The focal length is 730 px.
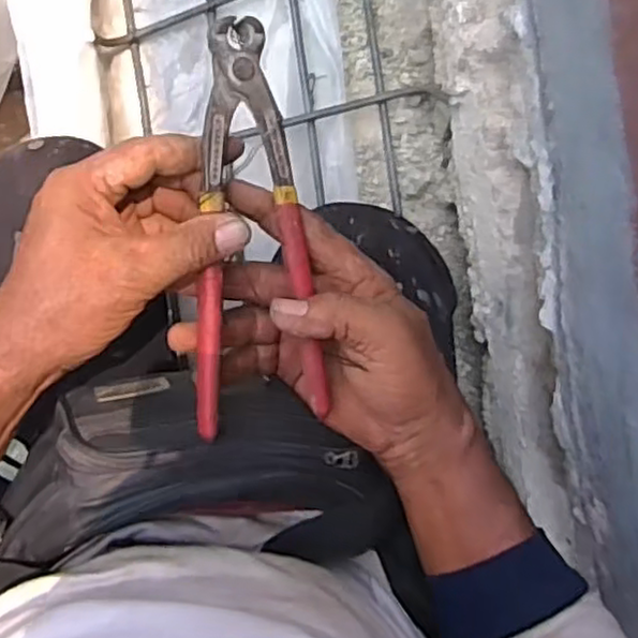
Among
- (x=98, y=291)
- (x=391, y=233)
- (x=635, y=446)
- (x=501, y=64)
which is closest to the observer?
(x=98, y=291)

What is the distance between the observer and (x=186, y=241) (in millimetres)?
354

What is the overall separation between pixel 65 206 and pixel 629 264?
1.083 ft

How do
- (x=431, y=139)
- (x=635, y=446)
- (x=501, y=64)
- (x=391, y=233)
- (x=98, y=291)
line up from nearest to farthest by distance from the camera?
(x=98, y=291)
(x=635, y=446)
(x=501, y=64)
(x=391, y=233)
(x=431, y=139)

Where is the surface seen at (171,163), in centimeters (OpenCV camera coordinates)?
(-7.8, -8.3, 37.1)

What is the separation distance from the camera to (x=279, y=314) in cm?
38.8

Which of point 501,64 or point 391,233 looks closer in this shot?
point 501,64

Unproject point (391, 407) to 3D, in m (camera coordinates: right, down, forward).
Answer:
(0.037, 0.046, 0.402)

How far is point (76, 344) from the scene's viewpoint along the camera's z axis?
1.133ft

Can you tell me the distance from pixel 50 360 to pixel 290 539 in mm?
187

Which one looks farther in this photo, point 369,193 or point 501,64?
point 369,193

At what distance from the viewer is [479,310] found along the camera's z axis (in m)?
0.695

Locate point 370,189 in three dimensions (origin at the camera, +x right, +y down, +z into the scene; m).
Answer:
(0.052, -0.140, 0.768)

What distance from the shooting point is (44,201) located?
34.5cm

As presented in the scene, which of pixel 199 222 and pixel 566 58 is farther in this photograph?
pixel 566 58

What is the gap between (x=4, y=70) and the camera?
752 millimetres

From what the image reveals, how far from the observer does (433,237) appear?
2.536 feet

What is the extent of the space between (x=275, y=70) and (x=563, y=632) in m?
0.578

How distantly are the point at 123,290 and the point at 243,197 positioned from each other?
9.3cm

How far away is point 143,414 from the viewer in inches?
17.99

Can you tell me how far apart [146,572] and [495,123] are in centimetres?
44.4

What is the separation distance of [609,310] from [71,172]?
13.62 inches

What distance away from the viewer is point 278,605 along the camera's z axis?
14.10 inches
